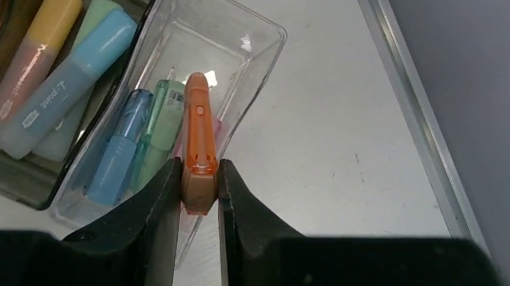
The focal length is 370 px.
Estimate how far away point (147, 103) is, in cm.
26.6
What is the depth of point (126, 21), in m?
0.239
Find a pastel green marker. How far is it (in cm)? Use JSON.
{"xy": [54, 146], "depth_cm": 25.4}
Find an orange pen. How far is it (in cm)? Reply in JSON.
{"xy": [200, 150], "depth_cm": 13.7}
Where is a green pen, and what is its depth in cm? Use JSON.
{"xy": [155, 146], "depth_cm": 26.0}
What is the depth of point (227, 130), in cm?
25.4
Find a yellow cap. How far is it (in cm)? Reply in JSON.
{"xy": [58, 12], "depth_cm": 25.2}
